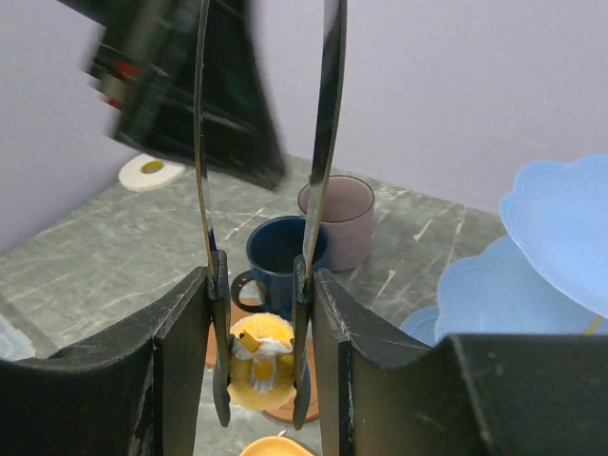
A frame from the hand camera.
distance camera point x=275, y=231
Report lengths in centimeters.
I'd say 47.2 centimeters.
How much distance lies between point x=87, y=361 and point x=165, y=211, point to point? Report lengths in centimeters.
60.5 centimeters or so.
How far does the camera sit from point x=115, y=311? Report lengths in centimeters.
The depth is 49.5 centimeters.
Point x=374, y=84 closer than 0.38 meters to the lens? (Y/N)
N
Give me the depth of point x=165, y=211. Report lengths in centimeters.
Roughly 63.8 centimeters.
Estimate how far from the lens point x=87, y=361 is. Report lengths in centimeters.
6.3 centimeters or so.
